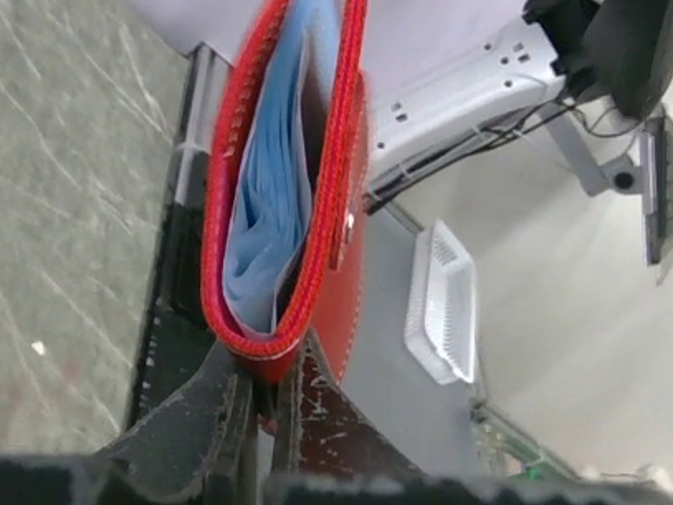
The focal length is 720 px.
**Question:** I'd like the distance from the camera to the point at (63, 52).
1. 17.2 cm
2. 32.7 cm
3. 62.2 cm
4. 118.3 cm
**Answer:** 3

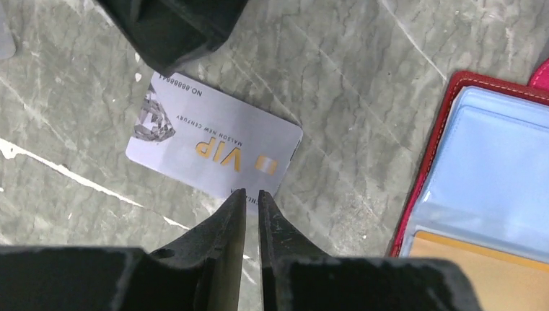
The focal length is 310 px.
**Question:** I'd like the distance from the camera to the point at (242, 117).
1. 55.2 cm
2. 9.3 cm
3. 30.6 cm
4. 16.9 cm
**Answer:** 4

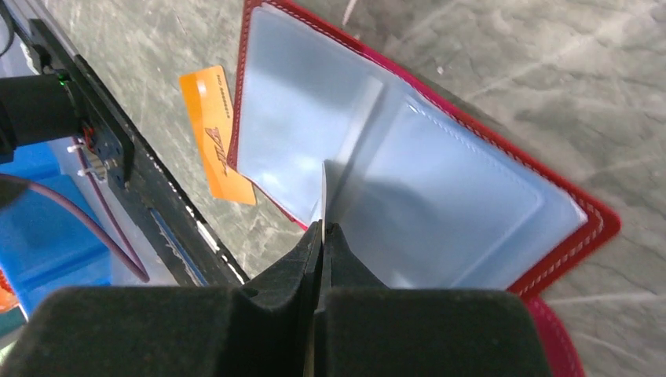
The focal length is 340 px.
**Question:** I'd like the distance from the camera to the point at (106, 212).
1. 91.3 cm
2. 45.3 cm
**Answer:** 2

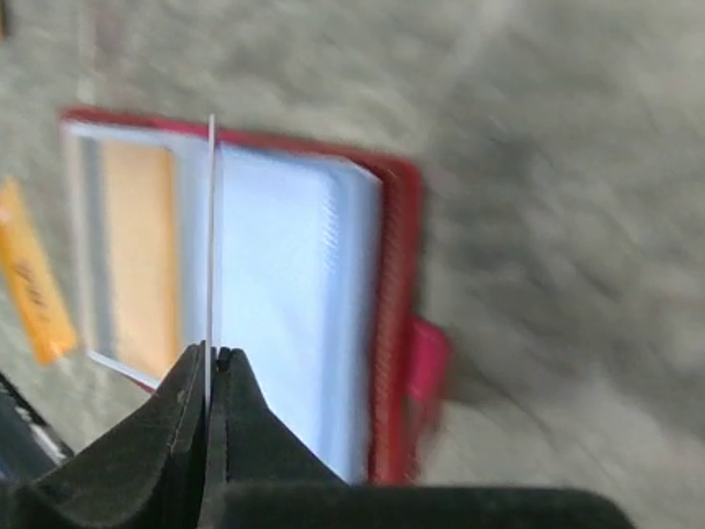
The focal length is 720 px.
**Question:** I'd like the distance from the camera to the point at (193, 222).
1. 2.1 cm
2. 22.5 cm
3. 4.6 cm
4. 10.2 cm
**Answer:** 2

